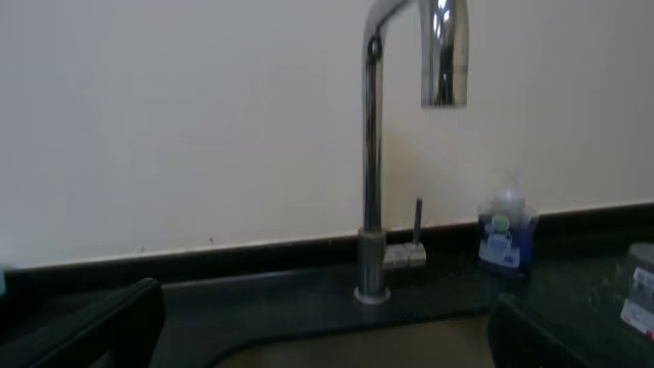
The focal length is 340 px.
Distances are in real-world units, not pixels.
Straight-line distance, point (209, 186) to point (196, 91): 132 mm.
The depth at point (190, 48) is 430 mm.
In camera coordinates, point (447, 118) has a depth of 509 mm.
